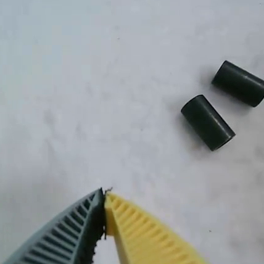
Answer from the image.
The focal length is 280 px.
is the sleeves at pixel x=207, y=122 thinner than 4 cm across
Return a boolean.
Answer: true
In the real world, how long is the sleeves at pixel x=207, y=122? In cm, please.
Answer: 3.6 cm
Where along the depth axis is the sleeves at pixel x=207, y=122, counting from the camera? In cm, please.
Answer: 18.1 cm
